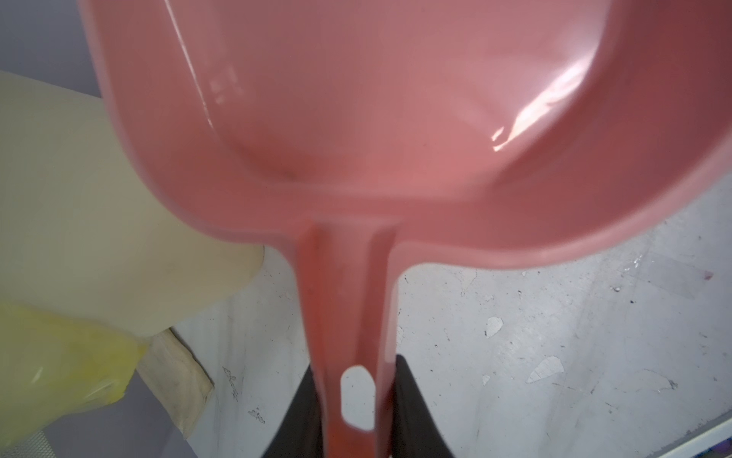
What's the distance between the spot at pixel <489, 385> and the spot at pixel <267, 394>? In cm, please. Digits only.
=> 26.5
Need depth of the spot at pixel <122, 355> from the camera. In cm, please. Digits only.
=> 17.2
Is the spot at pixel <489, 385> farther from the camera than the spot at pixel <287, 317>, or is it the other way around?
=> spot at pixel <287, 317>
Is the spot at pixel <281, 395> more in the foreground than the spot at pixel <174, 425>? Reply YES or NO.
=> YES
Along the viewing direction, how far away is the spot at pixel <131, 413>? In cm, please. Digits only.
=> 43.6
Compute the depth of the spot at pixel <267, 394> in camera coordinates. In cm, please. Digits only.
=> 33.0
